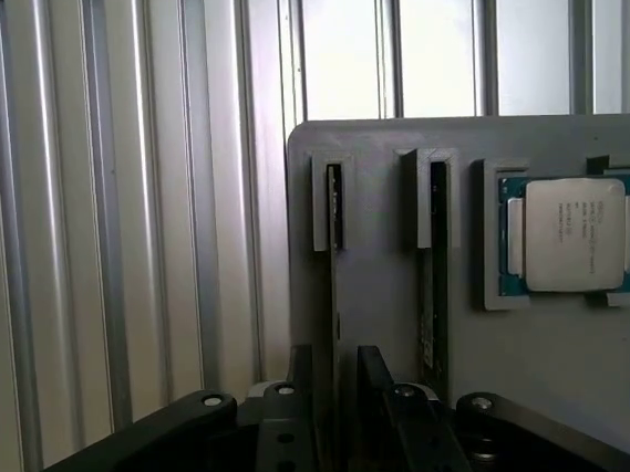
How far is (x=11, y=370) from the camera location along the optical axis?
179 mm

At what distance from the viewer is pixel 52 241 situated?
17.8 cm

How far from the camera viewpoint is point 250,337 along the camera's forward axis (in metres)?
0.182

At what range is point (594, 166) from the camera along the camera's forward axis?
0.567ft

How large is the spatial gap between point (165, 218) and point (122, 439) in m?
0.109

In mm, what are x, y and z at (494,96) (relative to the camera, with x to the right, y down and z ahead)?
(74, -58, 182)

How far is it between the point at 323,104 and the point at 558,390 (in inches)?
5.99

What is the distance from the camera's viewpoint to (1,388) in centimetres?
17.9

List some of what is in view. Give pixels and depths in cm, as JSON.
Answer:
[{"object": "grey holder", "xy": [379, 297], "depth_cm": 17.7}, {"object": "edge-up ram", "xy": [334, 209], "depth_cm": 15.2}]

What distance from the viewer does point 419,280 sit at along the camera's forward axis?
0.580 ft

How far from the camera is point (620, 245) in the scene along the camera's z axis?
165 millimetres

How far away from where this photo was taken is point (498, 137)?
17.5 centimetres

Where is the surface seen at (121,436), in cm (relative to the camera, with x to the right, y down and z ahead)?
(-3.9, 4.0, 8.5)

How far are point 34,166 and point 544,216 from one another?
0.203 metres

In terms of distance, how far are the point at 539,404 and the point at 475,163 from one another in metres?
0.103
